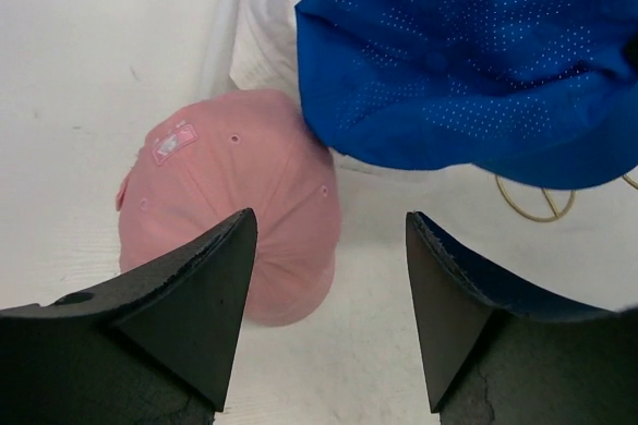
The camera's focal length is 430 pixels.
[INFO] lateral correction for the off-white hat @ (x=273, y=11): left 7.3 centimeters
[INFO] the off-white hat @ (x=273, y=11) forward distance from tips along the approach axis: 30.6 centimeters
